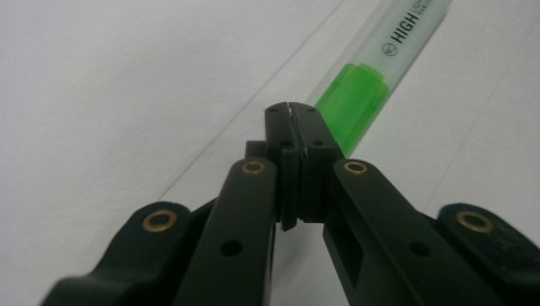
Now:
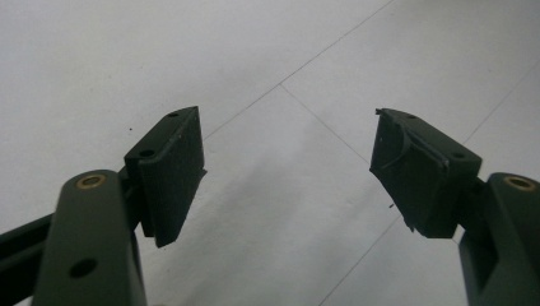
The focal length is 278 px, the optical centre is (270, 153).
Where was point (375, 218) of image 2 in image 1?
out of view
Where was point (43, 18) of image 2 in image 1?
out of view
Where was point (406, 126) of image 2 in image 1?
on the gripper
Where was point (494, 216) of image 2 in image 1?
on the gripper
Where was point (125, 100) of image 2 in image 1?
out of view
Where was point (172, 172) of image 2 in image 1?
on the gripper
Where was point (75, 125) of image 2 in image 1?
out of view
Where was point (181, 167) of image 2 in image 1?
on the gripper
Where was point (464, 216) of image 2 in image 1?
on the gripper
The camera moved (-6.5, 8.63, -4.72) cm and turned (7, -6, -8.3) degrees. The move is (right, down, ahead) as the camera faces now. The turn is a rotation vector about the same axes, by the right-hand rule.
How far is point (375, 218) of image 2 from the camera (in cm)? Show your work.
Match in image 1: out of view, so can't triangulate
Depth ≈ 12.9 cm
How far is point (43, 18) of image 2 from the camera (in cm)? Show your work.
Match in image 1: out of view, so can't triangulate
Depth ≈ 17.8 cm
